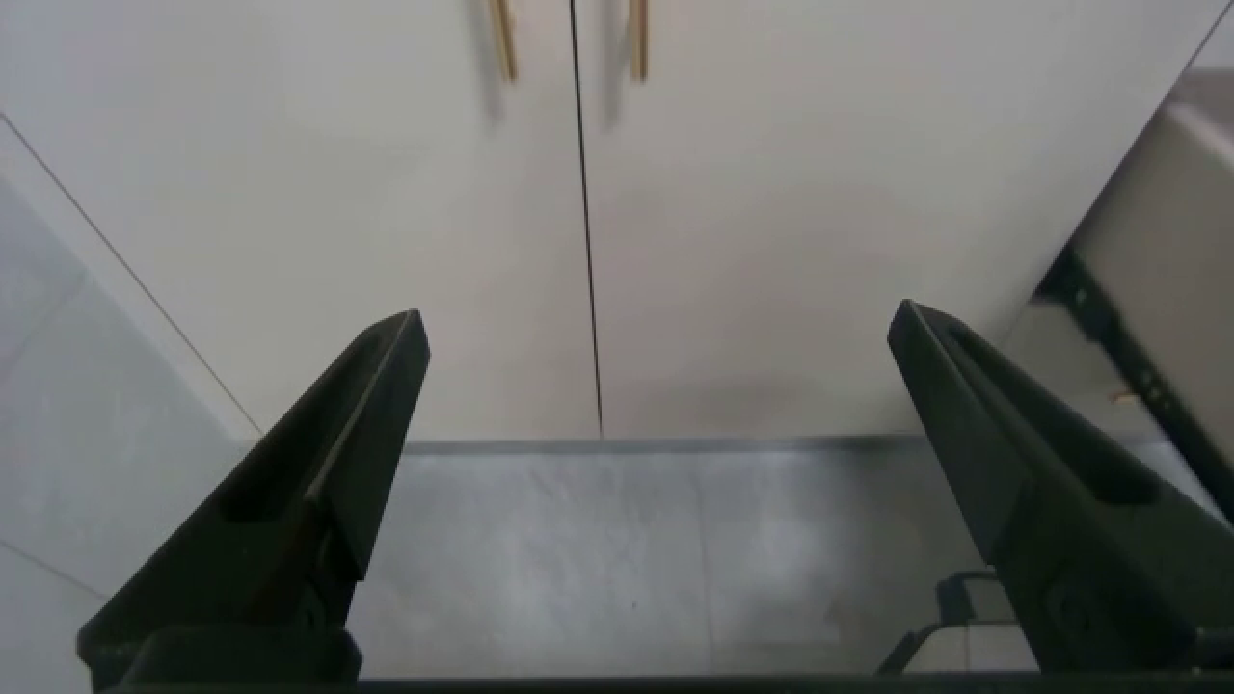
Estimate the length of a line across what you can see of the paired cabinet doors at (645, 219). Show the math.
Actual size: about 75.7 cm
Edges: (93, 219), (1078, 219)
Size in pixels = 1078 - 93 = 985 px
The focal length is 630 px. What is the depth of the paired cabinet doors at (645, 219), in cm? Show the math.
Distance from the camera = focal length * actual size / size in pixels = 630 * 75.7 / 985 = 48.4 cm
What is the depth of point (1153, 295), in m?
0.448
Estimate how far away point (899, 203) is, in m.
0.470
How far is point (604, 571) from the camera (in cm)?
72.4
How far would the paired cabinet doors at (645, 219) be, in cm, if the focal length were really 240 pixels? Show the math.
Distance from the camera = focal length * actual size / size in pixels = 240 * 75.7 / 985 = 18.4 cm
